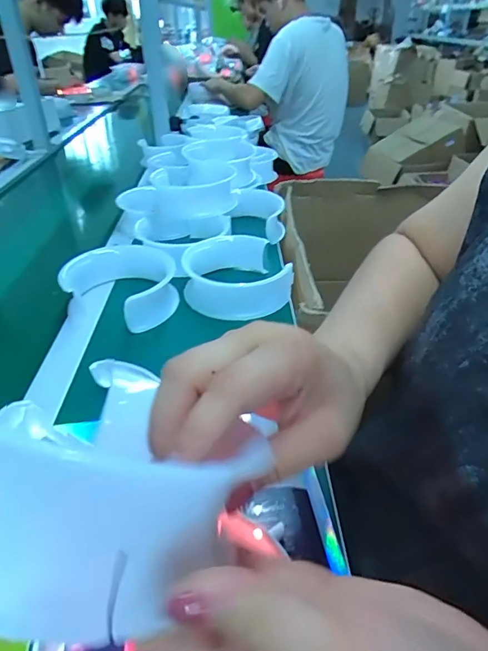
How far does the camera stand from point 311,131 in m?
1.758

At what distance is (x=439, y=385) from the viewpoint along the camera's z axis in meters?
0.221

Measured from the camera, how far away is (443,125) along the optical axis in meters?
2.511

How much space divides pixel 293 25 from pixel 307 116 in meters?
0.315

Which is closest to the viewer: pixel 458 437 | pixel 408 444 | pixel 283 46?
pixel 458 437

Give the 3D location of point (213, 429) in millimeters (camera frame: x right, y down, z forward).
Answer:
(-12, 41, 171)

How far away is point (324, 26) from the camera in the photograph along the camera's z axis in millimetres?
1657

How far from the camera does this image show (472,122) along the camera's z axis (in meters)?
2.421

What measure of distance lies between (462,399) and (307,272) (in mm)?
415

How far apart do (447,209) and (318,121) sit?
153.9 cm

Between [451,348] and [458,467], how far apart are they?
0.193ft

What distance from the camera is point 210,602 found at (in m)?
0.129

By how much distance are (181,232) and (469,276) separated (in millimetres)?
577

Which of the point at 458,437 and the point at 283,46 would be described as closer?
the point at 458,437

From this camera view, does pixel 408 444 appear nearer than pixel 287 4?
Yes

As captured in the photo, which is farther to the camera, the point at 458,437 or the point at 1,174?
the point at 1,174

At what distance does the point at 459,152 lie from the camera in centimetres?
241.4

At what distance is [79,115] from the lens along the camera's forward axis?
1736mm

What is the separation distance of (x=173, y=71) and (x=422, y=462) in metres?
2.440

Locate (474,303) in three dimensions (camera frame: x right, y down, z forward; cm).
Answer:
(11.5, -1.1, 21.8)

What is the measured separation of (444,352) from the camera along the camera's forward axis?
0.733 feet

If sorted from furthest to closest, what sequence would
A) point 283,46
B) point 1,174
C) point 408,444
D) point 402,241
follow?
point 283,46 → point 1,174 → point 402,241 → point 408,444

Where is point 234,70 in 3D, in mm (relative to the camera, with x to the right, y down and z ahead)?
(-45, -1247, 2135)
